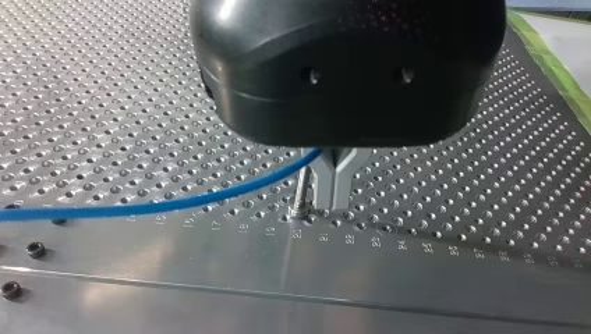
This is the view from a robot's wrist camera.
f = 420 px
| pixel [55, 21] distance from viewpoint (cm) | 52 |
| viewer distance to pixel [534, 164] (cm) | 42 |
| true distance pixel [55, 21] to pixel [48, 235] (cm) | 36 |
